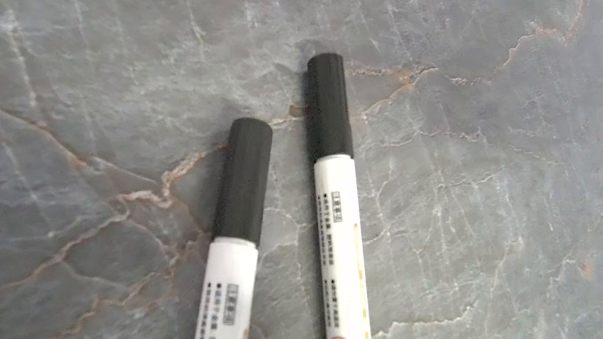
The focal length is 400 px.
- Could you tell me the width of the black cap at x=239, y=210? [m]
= 0.013
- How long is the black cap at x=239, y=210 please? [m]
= 0.034
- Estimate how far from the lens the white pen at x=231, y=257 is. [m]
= 0.106
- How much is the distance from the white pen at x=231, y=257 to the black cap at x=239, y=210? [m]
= 0.013
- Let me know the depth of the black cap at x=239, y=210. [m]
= 0.111
